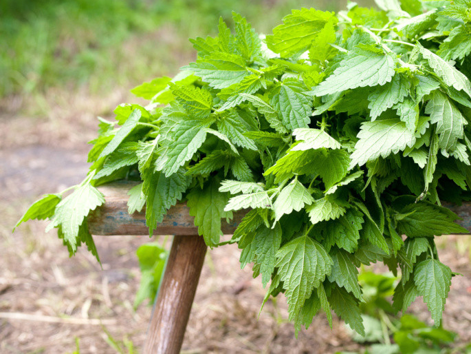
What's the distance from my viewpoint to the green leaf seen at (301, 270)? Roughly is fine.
61 cm, roughly.
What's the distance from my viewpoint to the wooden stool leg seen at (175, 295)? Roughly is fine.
74 cm, roughly.
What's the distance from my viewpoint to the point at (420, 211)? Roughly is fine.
65 cm, roughly.
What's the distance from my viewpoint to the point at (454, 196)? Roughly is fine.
69 cm, roughly.
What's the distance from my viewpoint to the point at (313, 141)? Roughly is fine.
61 cm, roughly.
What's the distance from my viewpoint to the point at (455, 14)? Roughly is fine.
66 cm, roughly.
